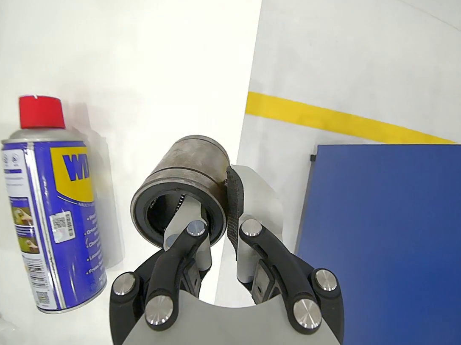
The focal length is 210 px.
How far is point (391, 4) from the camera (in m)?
0.899
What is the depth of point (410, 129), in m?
1.033
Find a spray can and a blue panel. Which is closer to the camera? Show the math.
Spray can: pixel (53, 217), depth ≈ 16.5 cm
Blue panel: pixel (405, 252), depth ≈ 45.9 cm
Depths: 16.5 < 45.9
Answer: spray can
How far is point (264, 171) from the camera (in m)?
0.957
